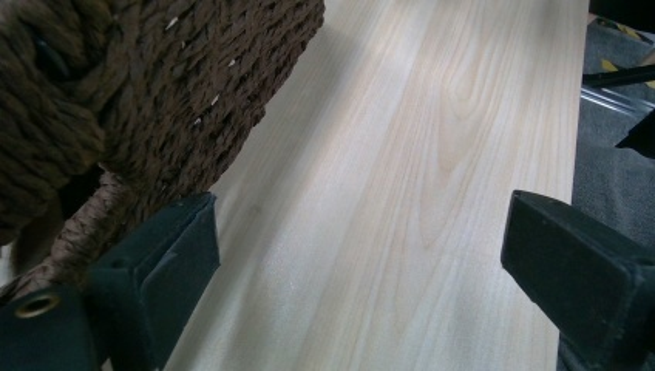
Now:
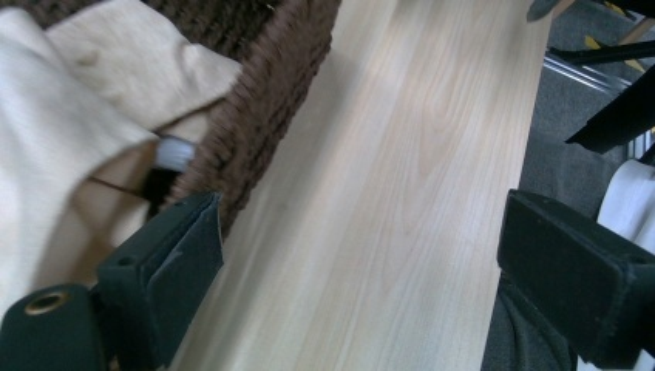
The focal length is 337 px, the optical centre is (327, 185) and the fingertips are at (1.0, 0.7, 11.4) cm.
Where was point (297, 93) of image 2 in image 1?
[277, 67]
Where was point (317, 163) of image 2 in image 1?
[304, 154]
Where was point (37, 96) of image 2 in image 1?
out of view
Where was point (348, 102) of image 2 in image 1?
[345, 83]
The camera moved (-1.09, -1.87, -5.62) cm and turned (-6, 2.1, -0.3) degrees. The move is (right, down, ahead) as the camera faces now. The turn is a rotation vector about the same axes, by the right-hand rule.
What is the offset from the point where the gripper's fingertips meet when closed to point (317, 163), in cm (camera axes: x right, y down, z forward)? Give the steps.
In image 1: (304, 154)
Lens distortion: small
Corrected for the turn = (304, 154) rotated by (6, -2.1, 0.3) degrees = (291, 118)
Shift in y = 118 − 163 = -45 px
Pixels from centre = 118 − 185 = -67 px
Depth = (focal length × move down − pixels from centre × move ahead) / shift = (337 × (-1.87) − (-67) × (-5.62)) / (-45) = (-630.19 − 376.54) / (-45) = -1006.73 / (-45) = 22.4 cm
Right of the camera = (x − centre x) × depth / focal length = (317 − 327) × 22.4 / 337 = -0.7 cm
Down from the camera = (y − centre y) × depth / focal length = (163 − 185) × 22.4 / 337 = -1.5 cm
From the fingertips = (right, down, depth) − fingertips = (-0.7, -1.5, 22.4) − (1.0, 0.7, 11.4) = (-1.7, -2.2, 11.0) cm
Between the fingers? no
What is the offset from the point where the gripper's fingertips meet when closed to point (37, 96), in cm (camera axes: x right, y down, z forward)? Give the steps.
In image 1: out of view, so can't triangulate
Depth by eye ≈ 13.1 cm
Right of the camera = (x − centre x) × depth / focal length = (37 − 327) × 13.1 / 337 = -11.3 cm
Down from the camera = (y − centre y) × depth / focal length = (96 − 185) × 13.1 / 337 = -3.5 cm
From the fingertips = (right, down, depth) − fingertips = (-11.3, -3.5, 13.1) − (1.0, 0.7, 11.4) = (-12.3, -4.2, 1.7) cm
Between the fingers? no
